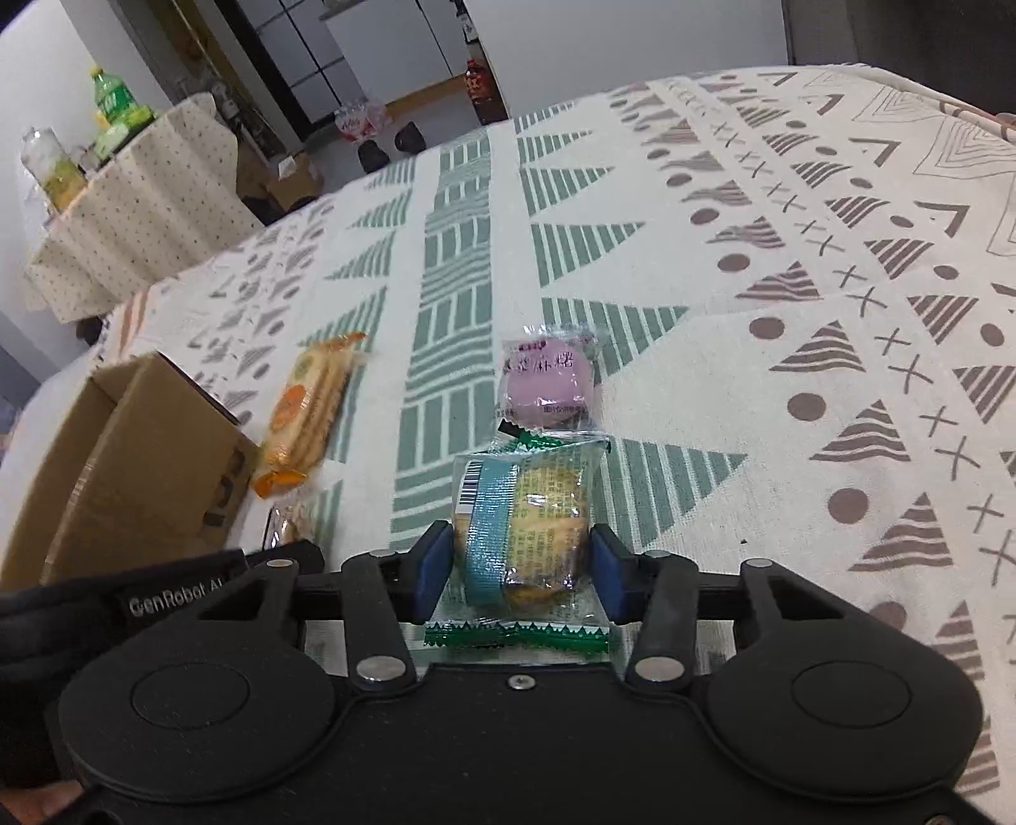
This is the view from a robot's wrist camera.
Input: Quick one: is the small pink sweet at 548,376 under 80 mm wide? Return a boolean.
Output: True
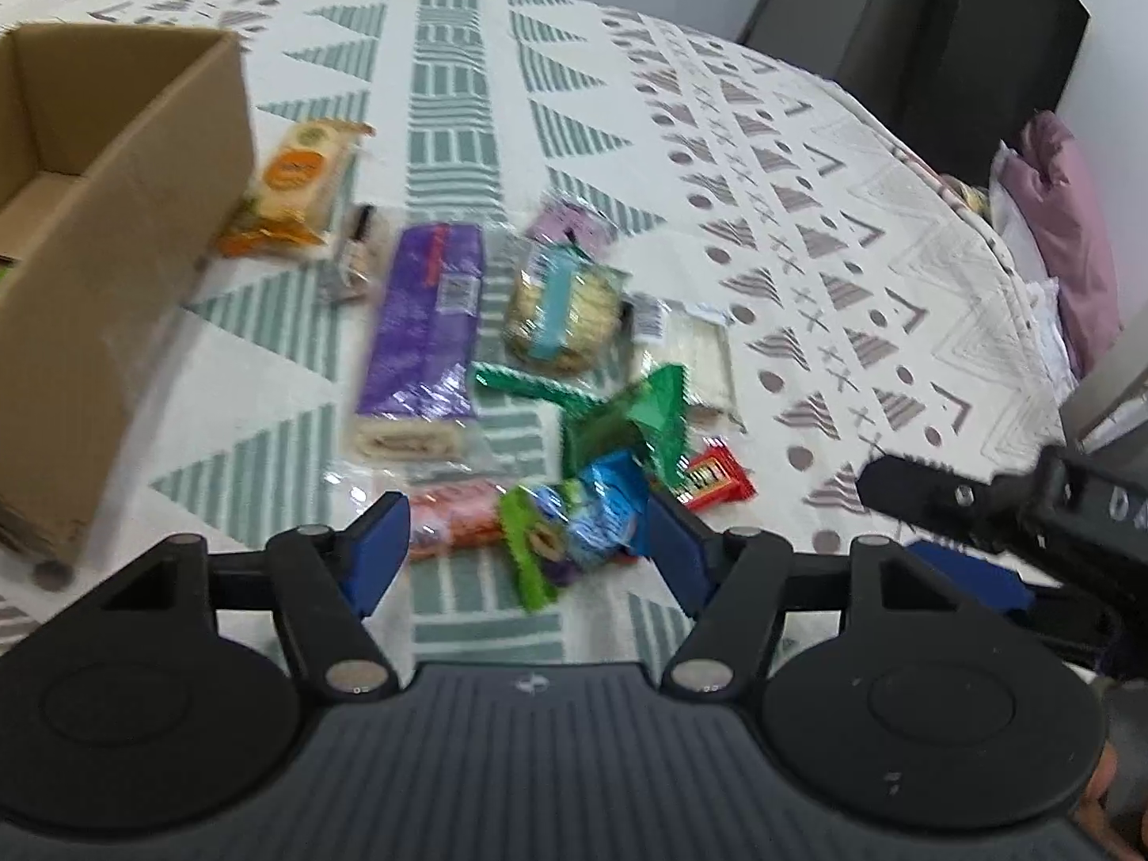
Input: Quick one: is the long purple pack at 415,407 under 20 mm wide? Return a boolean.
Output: False
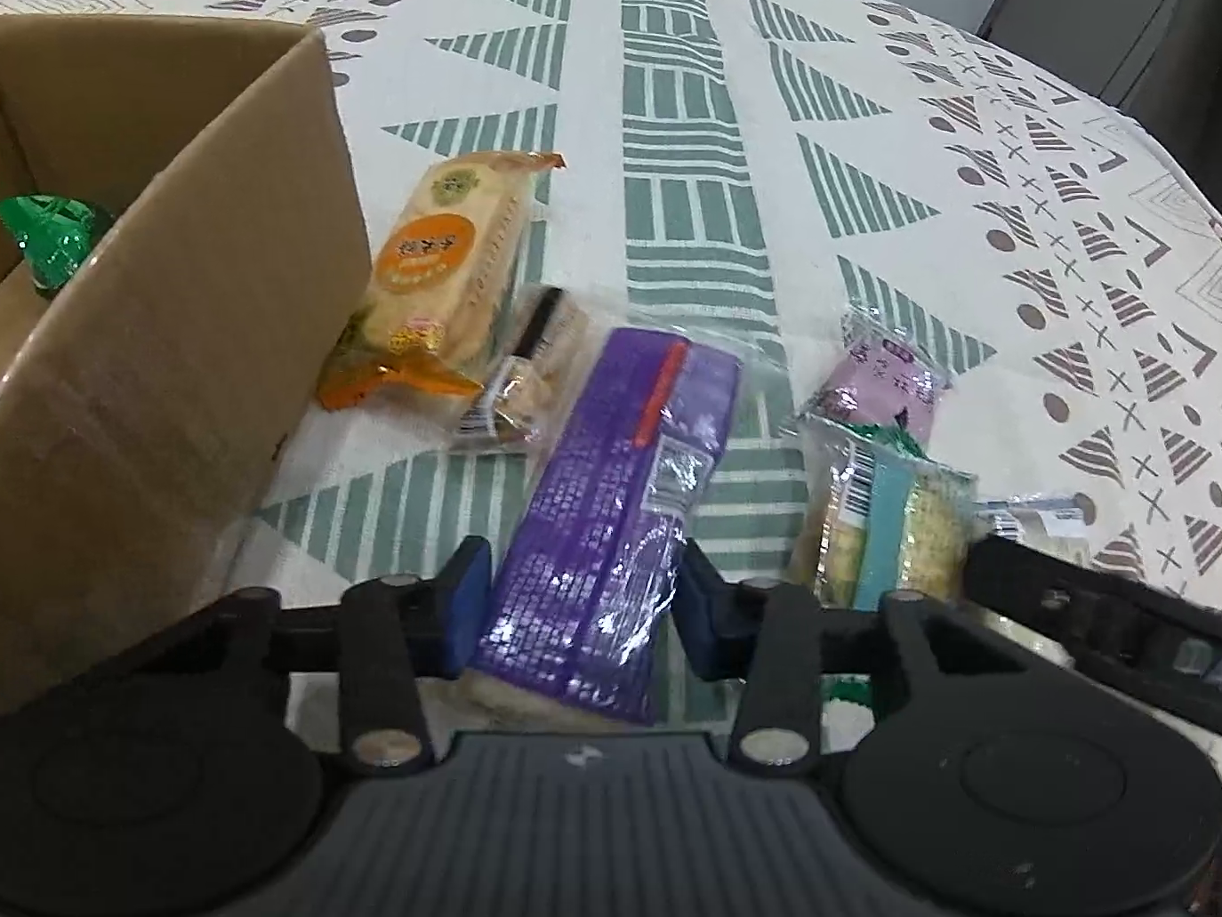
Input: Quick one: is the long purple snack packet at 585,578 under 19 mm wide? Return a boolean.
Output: False
